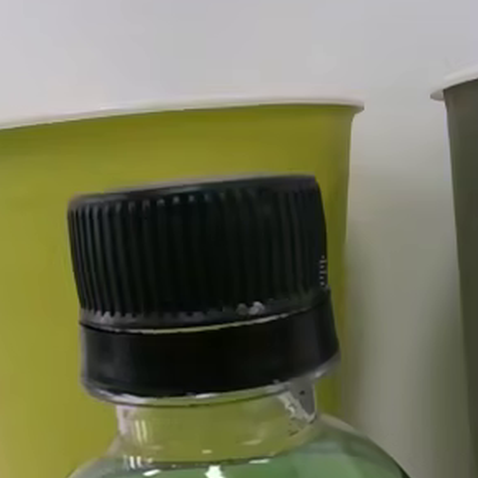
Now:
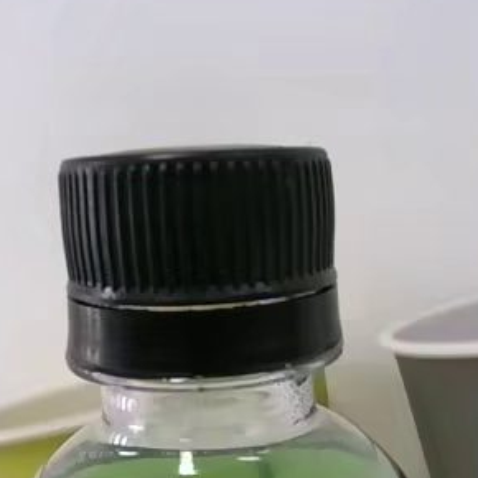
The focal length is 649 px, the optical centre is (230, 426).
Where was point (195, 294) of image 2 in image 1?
moved
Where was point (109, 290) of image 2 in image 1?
moved
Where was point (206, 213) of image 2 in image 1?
moved
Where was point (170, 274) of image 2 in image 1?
moved
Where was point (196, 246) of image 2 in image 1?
moved
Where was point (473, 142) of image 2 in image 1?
out of view
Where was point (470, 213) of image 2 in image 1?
out of view
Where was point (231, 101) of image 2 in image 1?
out of view
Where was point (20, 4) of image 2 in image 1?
out of view
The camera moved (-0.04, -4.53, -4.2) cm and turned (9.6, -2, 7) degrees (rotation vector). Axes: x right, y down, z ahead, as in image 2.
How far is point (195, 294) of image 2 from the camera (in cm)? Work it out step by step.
In image 1: it moved, so can't triangulate
Depth ≈ 11.4 cm
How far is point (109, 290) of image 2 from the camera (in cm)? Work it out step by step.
In image 1: it moved, so can't triangulate
Depth ≈ 11.8 cm
